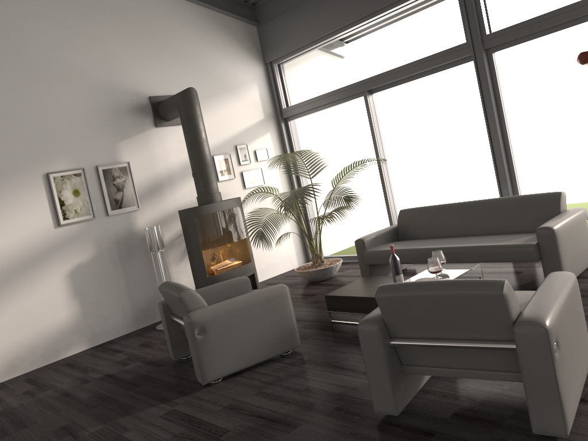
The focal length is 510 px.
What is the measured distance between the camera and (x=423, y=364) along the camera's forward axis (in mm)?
2638

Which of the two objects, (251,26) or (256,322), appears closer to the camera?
(256,322)

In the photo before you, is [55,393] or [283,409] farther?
[55,393]

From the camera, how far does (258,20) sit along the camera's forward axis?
7.52 m

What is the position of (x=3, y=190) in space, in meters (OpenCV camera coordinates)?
(-2.90, -0.10, 5.07)

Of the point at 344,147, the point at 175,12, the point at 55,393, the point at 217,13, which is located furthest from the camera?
the point at 344,147

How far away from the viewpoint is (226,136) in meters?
6.99

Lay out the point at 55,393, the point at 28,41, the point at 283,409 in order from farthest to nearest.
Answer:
the point at 28,41, the point at 55,393, the point at 283,409

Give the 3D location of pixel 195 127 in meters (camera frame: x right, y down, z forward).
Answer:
(-1.14, -0.85, 5.91)

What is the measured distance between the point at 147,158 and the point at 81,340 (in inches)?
86.1

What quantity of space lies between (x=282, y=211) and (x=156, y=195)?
202cm

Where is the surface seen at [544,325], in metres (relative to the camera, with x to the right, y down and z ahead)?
(1.05, 0.53, 2.14)

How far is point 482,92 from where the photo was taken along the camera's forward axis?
5.34m

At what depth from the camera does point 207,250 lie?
6.20 meters

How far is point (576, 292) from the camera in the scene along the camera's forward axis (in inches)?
104

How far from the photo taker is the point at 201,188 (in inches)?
234

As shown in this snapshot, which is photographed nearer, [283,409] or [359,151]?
[283,409]

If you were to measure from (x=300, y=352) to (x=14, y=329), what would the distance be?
9.81ft

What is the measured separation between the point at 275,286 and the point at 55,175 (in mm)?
2939

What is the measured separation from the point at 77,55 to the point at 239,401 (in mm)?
4339

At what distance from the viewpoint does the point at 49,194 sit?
5362 millimetres

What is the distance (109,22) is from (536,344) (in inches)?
225

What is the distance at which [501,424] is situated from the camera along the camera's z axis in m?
2.41
